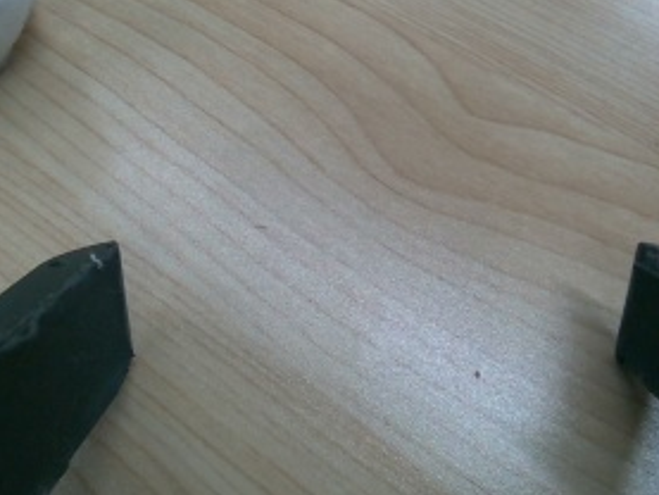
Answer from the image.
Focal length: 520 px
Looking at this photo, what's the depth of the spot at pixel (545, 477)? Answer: 9.2 cm
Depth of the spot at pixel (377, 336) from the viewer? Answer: 10.2 cm
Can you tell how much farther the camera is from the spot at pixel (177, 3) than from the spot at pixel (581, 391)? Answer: 4.2 cm
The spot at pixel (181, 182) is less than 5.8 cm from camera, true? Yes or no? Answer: no
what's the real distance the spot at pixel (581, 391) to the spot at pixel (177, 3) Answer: 13.7 cm
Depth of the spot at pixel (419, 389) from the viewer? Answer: 9.8 cm
